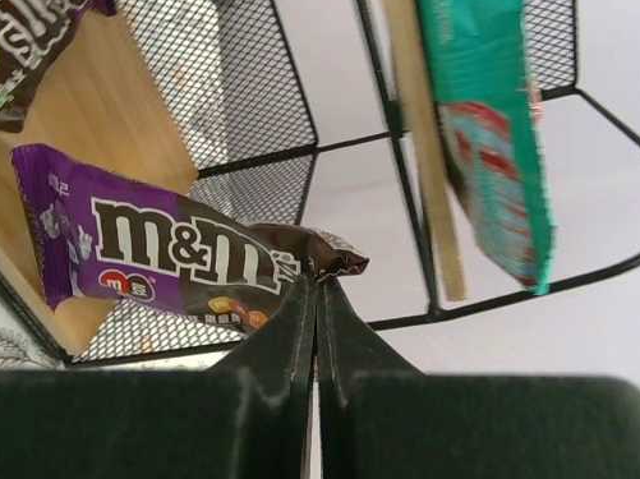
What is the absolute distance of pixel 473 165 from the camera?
0.130m

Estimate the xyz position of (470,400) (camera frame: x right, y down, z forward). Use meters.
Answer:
(0.010, 0.011, 0.033)

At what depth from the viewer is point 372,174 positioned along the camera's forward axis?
1.383 feet

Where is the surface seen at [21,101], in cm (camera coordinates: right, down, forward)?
(-10.1, -4.6, 16.6)

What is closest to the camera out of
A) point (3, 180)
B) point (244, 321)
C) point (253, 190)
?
point (244, 321)

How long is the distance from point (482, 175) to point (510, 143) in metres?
0.012

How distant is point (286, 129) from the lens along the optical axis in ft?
1.009

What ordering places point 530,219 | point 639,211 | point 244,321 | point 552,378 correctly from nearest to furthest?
point 552,378 → point 530,219 → point 244,321 → point 639,211

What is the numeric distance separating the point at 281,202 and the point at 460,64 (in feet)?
0.543

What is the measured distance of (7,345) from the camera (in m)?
0.190

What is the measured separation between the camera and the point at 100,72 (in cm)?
24.3

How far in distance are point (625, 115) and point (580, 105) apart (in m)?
0.032

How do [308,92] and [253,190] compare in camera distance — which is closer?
[253,190]

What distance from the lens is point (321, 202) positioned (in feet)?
1.410

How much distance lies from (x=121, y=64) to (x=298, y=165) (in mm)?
112

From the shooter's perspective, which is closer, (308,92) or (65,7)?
(65,7)

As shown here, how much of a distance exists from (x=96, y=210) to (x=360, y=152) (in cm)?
29.3

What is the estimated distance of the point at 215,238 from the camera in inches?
6.06

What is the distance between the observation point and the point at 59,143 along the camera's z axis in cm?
21.0

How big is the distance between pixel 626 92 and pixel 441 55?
332mm

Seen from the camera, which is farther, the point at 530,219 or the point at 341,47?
the point at 341,47

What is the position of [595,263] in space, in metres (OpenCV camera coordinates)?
(0.203, 0.018, 0.367)

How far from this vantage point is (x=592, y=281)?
0.157 metres
